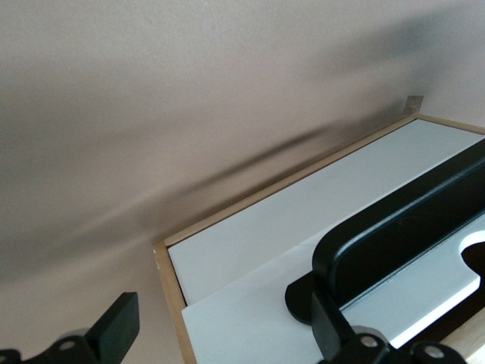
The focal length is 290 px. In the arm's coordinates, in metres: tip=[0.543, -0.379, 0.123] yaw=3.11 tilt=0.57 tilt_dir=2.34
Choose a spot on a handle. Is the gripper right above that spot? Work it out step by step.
Handle: at (394, 235)
Spot straight below the gripper: (173, 195)
Offset right in the picture ≈ 0.085 m
Offset up in the picture ≈ 0.034 m (measured parallel to the ground, though from here the point appears below the landing spot)
Picture right, in the arm's axes = (cos(yaw), sin(yaw)) = (cos(3.11), sin(3.11)) = (-1.000, 0.032)
Picture up, in the arm's axes = (-sin(yaw), cos(yaw)) = (-0.032, -1.000)
Move = offset right × picture right + offset up × picture up = 0.085 × (-1.000, 0.032) + 0.034 × (-0.032, -1.000) = (-0.086, -0.031) m
New position = tip + move = (0.543, -0.379) + (-0.086, -0.031) = (0.457, -0.410) m
Length of the move = √((-0.086)² + (-0.031)²) = 0.091 m
Lined up (within 0.02 m)? 0.091 ≥ 0.02, so no
